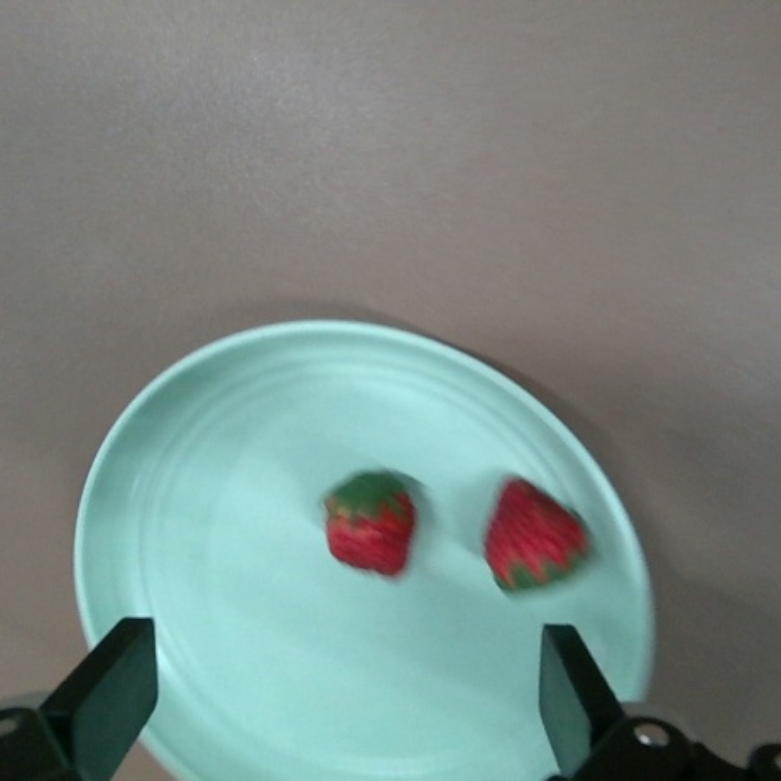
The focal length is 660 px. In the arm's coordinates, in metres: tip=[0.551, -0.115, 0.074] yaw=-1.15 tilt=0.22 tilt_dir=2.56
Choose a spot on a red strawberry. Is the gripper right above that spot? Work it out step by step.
Red strawberry: at (538, 541)
Spot straight below the gripper: (387, 571)
Gap right in the picture: about 0.048 m
Gap up in the picture: about 0.015 m
Picture right, in the arm's axes = (cos(yaw), sin(yaw)) = (cos(-1.15), sin(-1.15)) = (0.408, -0.913)
Picture up, in the arm's axes = (-sin(yaw), cos(yaw)) = (0.913, 0.408)
Move = gap right * picture right + gap up * picture up = 0.048 * (0.408, -0.913) + 0.015 * (0.913, 0.408) = (0.033, -0.038) m
Goal = tip + move = (0.551, -0.115) + (0.033, -0.038) = (0.584, -0.153) m
Length of the move = sqrt(0.033^2 + (-0.038)^2) = 0.050 m
Lined up (within 0.02 m)? 0.050 >= 0.02, so no
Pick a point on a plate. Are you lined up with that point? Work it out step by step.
Plate: at (327, 685)
Spot straight below the gripper: (387, 571)
Gap right in the picture: about -0.029 m
Gap up in the picture: about -0.059 m
Picture right, in the arm's axes = (cos(yaw), sin(yaw)) = (cos(-1.15), sin(-1.15)) = (0.408, -0.913)
Picture up, in the arm's axes = (-sin(yaw), cos(yaw)) = (0.913, 0.408)
Move = gap right * picture right + gap up * picture up = -0.029 * (0.408, -0.913) + (-0.059) * (0.913, 0.408) = (-0.066, 0.002) m
Goal = tip + move = (0.551, -0.115) + (-0.066, 0.002) = (0.485, -0.113) m
Length of the move = sqrt((-0.066)^2 + 0.002^2) = 0.066 m
Lined up (within 0.02 m)? 0.066 >= 0.02, so no
